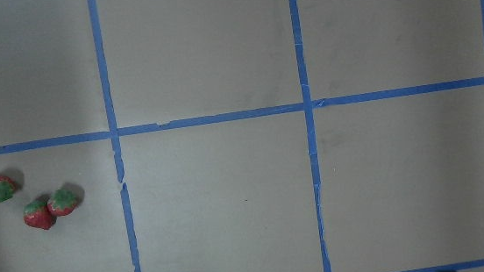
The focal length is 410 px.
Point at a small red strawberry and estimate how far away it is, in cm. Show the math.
Position in the image: (39, 217)
Edge pixels: (29, 205), (47, 229)
Size in the image = √((47 - 29)² + (229 - 205)²) = 30 px
Real size ≈ 3.7 cm
Depth = focal length × real size / size in the image = 410 × 3.7 / 30 = 50.6 cm
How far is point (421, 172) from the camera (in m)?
0.524
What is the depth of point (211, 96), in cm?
50.5
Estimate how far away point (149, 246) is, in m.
0.521
